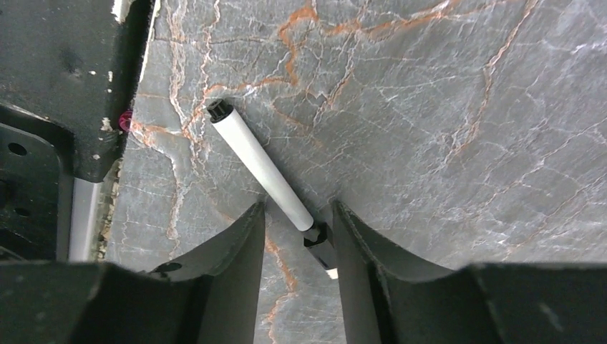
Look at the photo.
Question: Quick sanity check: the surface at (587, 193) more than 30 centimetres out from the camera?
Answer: No

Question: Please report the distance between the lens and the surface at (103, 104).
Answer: 11.5 centimetres

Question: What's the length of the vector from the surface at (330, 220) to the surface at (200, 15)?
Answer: 10.7 centimetres

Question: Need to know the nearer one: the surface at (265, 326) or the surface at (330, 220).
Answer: The surface at (330, 220)

